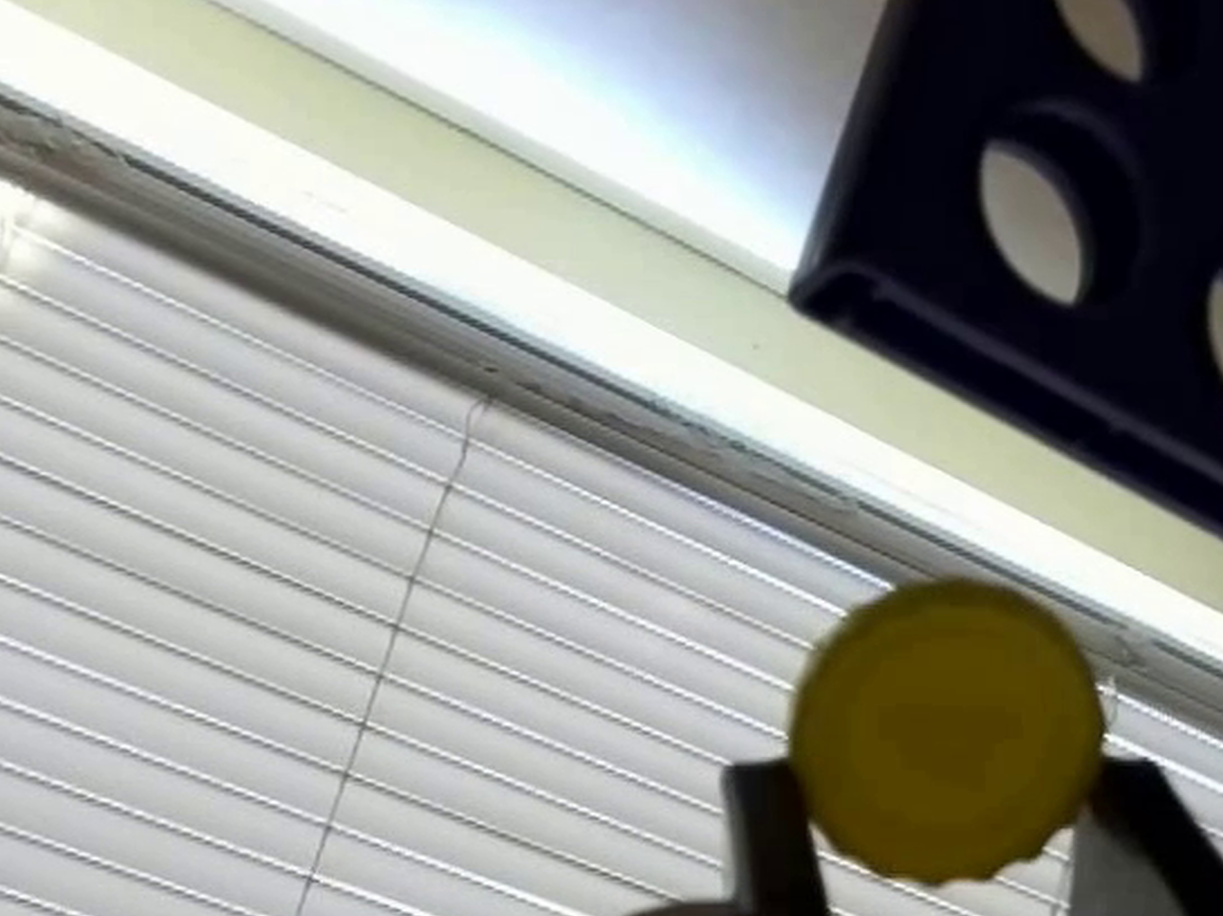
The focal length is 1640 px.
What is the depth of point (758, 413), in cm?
75.7
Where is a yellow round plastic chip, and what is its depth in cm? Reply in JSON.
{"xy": [948, 708], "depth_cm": 15.9}
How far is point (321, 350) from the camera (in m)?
0.65
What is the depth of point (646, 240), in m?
0.75
